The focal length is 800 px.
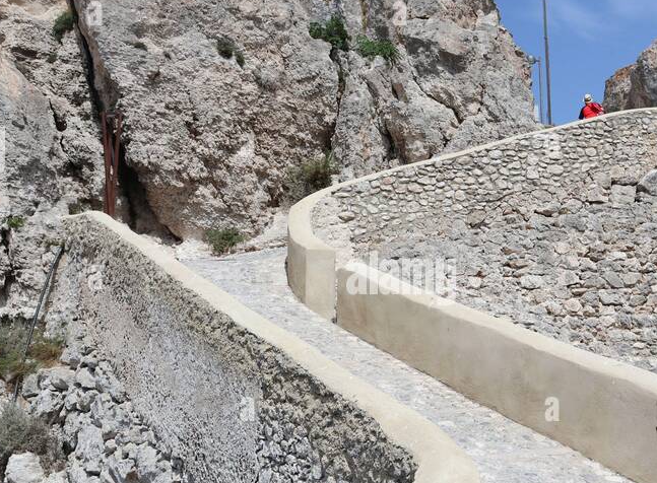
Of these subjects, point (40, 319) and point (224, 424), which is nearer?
point (224, 424)

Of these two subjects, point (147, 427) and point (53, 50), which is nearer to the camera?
point (147, 427)

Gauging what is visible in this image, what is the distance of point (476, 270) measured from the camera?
11395 mm

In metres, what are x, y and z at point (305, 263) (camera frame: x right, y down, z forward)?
(-0.25, 0.25, 9.00)

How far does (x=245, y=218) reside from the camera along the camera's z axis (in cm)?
1426

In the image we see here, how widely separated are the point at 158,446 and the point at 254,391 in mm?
2023

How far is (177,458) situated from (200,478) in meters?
0.53

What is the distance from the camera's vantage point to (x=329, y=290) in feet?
29.0

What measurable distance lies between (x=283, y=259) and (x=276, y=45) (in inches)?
211

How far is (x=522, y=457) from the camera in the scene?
5180 mm

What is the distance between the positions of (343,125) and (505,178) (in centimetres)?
405

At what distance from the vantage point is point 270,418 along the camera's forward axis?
218 inches

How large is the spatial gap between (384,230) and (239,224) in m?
3.55

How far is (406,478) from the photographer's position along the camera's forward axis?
3833mm

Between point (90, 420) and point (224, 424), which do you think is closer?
point (224, 424)

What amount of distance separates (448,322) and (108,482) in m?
3.74

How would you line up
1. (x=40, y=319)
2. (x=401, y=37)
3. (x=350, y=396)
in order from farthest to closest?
(x=401, y=37) → (x=40, y=319) → (x=350, y=396)

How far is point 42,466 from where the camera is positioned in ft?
29.6

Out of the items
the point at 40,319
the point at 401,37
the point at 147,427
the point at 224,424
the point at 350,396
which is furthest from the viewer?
the point at 401,37

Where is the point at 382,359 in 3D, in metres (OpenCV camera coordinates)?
(0.50, 1.10, 7.29)

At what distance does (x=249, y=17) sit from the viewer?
14.9 metres

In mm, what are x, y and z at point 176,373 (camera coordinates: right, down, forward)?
(-1370, 1206, 7276)

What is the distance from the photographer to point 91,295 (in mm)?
10288
